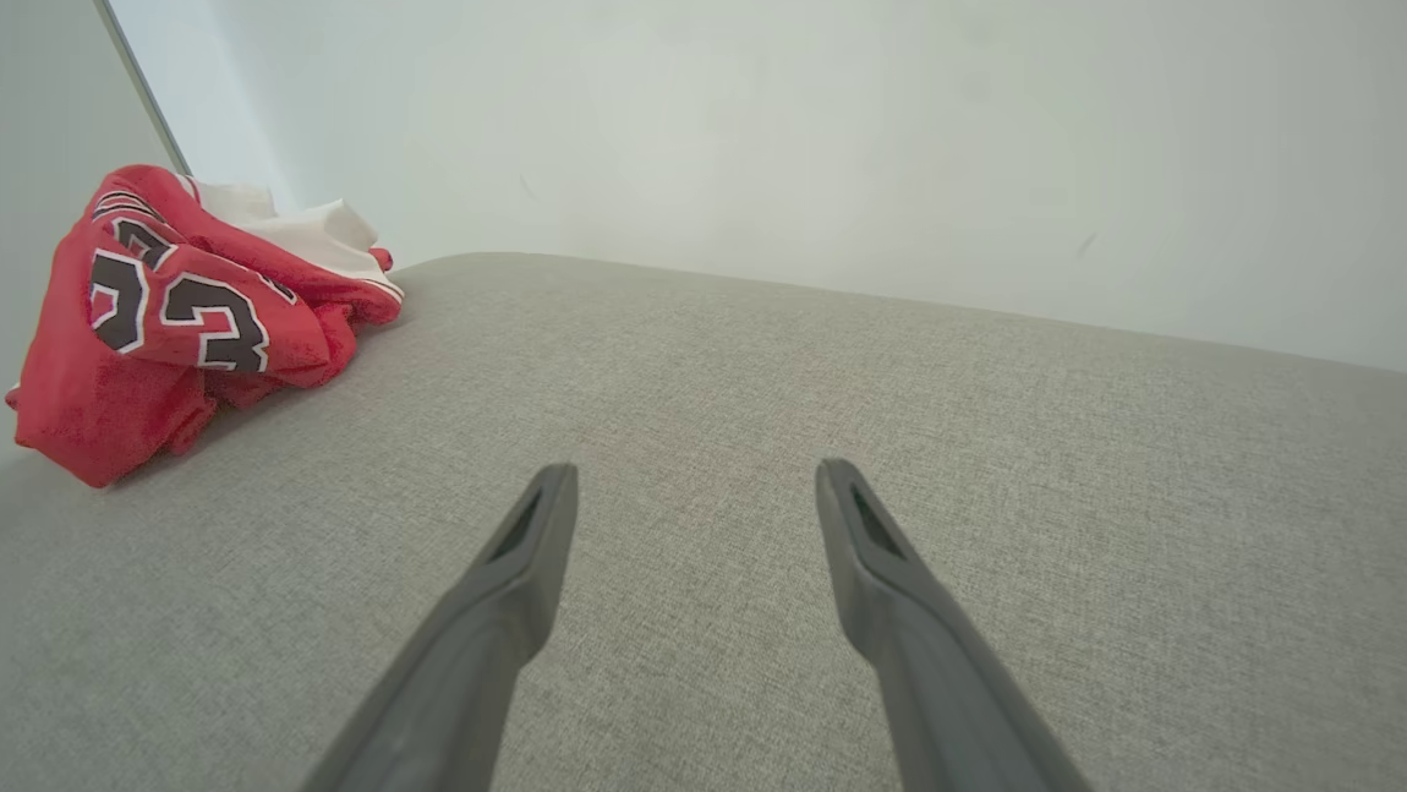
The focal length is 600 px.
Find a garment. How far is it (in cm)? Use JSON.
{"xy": [196, 317], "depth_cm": 27.0}
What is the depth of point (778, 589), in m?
0.180
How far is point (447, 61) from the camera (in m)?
0.652
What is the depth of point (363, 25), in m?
0.685
